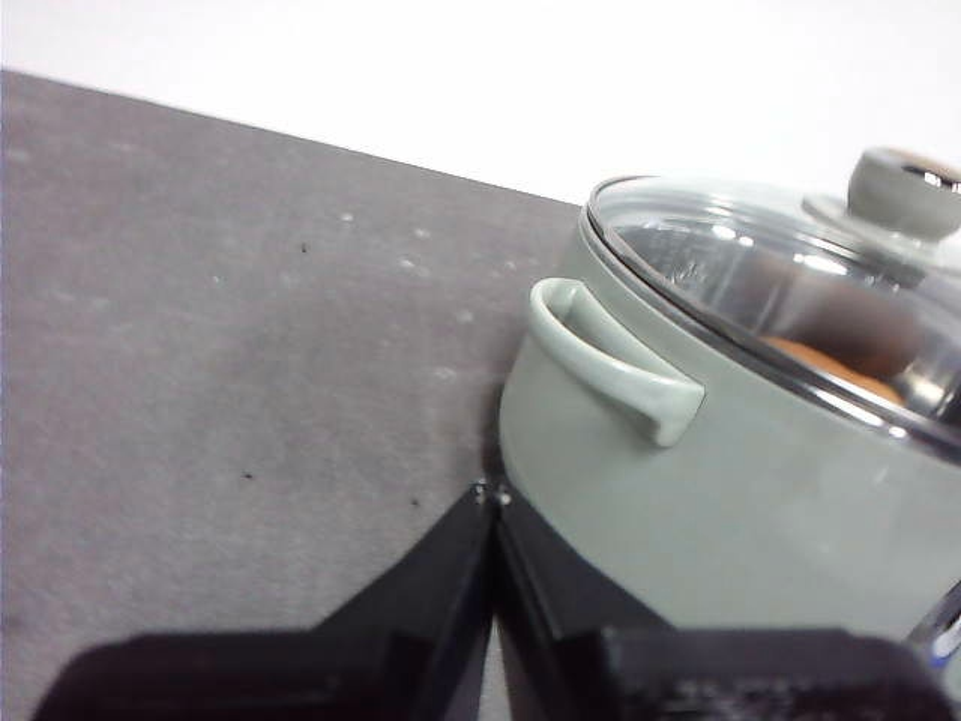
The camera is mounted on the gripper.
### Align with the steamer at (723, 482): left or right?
Right

